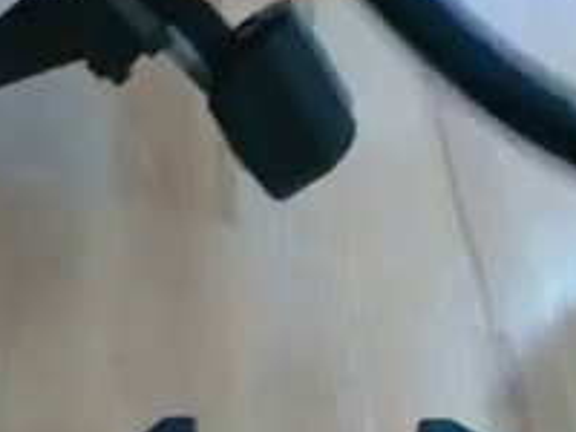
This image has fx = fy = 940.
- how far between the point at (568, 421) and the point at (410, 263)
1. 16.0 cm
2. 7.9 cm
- 2. 7.9 cm
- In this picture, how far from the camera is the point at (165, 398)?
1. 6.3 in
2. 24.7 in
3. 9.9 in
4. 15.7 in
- 3. 9.9 in
